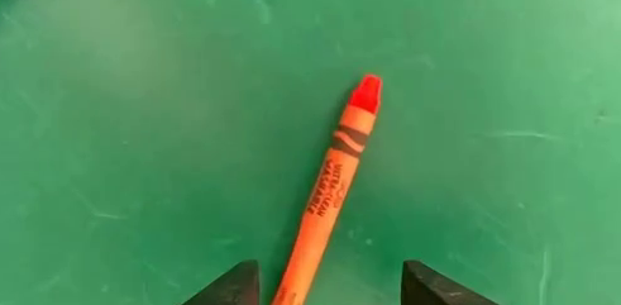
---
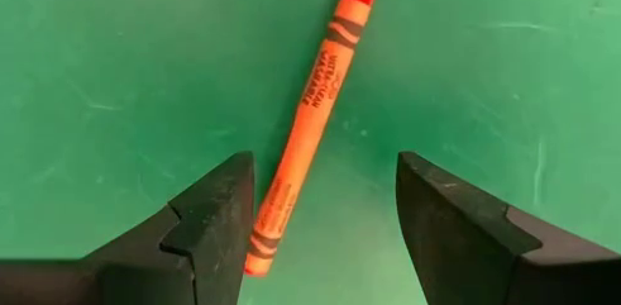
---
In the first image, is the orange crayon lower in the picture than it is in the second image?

Yes.

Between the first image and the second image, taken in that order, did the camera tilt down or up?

Down.

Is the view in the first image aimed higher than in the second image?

Yes.

